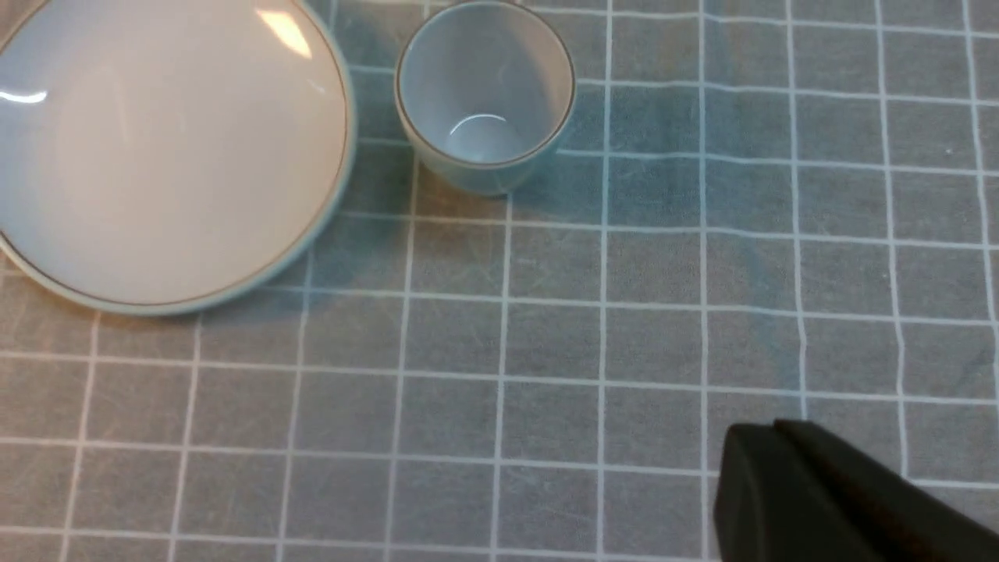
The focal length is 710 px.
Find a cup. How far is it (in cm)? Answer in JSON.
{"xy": [483, 93], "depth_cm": 35.3}
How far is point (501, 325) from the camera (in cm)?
34.6
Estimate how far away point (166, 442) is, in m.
0.331
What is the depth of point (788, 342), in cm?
34.9
